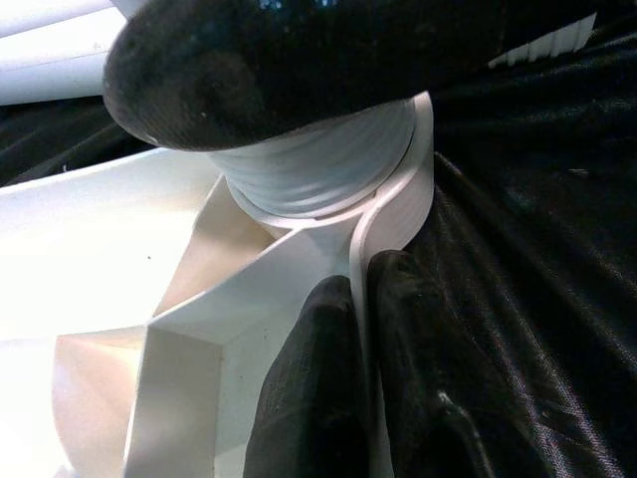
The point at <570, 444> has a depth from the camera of 3.4 inches.
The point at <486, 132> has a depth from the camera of 5.2 inches.
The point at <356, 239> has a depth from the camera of 3.6 inches.
